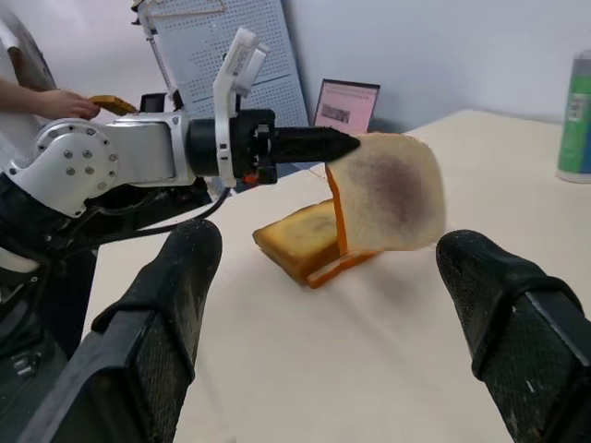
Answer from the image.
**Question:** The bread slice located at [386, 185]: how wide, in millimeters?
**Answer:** Roughly 99 mm.

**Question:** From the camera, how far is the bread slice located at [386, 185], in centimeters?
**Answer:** Roughly 33.1 cm.

